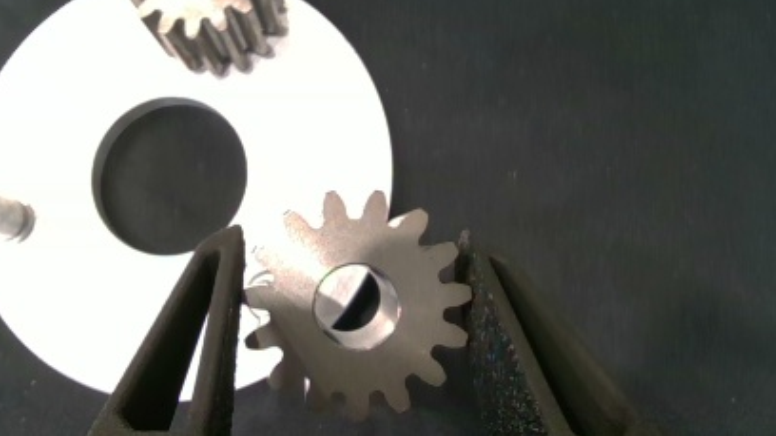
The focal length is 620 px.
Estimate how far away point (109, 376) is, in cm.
18.9
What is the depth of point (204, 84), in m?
0.194
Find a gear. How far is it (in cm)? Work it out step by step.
Position in the image: (360, 360)
Endpoints: (272, 277), (467, 335)
Size in the image = √((467 − 272)² + (335 − 277)²) = 203 px
True size ≈ 3.6 cm
Distance from the camera = focal length × true size / size in the image = 620 × 3.6 / 203 = 11.0 cm
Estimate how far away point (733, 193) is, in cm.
18.2
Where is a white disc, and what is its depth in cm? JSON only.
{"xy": [77, 288], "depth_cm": 19.2}
